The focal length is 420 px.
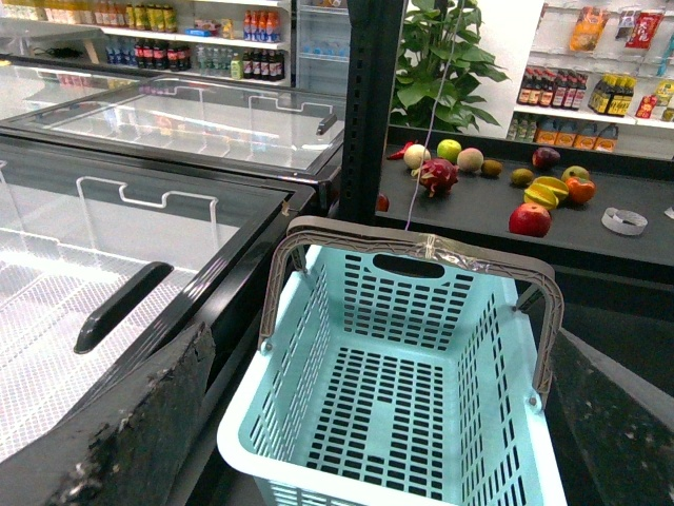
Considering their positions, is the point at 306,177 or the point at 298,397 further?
the point at 306,177

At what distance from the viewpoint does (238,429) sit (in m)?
0.373

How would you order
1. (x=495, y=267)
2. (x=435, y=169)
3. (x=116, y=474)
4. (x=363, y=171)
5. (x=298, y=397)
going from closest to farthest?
(x=116, y=474) → (x=495, y=267) → (x=298, y=397) → (x=363, y=171) → (x=435, y=169)

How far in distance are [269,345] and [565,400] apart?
37.7 centimetres

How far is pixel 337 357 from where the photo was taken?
707mm

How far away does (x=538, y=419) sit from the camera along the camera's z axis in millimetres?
395

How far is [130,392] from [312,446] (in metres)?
0.554

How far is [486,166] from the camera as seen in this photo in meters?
1.420

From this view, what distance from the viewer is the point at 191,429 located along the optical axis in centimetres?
9.3

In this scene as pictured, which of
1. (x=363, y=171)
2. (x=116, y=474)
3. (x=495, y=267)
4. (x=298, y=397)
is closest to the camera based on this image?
(x=116, y=474)

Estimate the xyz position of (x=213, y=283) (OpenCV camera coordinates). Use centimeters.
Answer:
(-17.2, 3.4, 58.5)

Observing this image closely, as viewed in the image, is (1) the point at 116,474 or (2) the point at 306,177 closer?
(1) the point at 116,474

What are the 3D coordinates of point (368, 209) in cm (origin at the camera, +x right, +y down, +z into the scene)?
(6.8, -10.8, 92.5)

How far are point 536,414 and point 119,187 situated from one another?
879mm

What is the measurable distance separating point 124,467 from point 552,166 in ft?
5.455

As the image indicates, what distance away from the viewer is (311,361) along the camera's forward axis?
61.6 cm

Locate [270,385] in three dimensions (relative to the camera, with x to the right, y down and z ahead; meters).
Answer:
(-0.071, 0.133, 0.442)

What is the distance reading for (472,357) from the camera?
2.091 feet

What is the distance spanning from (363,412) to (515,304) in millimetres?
269

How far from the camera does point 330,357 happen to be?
0.705 metres

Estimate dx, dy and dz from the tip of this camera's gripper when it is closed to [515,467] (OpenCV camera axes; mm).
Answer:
(159, 180, 295)

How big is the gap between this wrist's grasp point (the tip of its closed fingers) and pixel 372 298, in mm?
618

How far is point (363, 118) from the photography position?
0.802m

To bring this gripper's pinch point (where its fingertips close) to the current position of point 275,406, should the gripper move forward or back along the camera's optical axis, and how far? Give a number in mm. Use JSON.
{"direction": "forward", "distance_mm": 364}

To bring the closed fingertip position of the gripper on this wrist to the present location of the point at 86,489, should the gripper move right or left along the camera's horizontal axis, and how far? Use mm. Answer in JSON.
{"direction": "left", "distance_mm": 45}

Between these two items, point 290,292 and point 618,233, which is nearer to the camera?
point 290,292

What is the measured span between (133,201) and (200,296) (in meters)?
0.445
